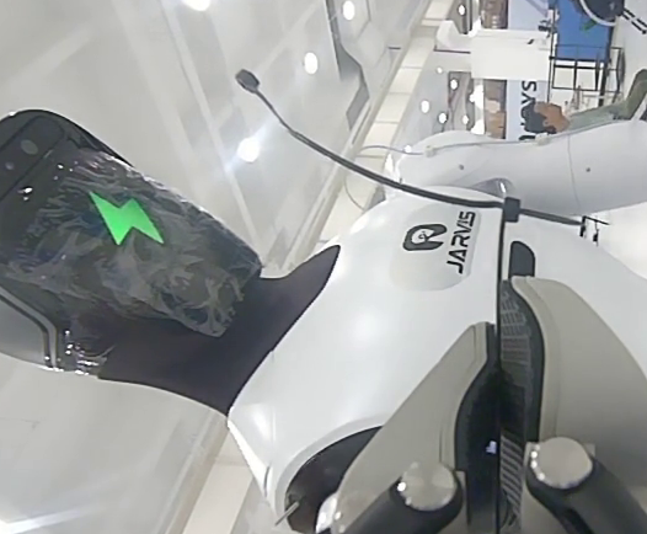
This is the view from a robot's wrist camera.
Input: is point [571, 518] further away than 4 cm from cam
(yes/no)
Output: yes
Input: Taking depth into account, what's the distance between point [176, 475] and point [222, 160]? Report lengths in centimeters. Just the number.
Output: 230.6
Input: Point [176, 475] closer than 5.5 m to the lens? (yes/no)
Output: yes
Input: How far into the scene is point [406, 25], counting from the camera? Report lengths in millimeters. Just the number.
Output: 6666
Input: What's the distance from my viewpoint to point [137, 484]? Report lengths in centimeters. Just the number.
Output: 414.7
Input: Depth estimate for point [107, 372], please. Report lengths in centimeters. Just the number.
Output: 52.1
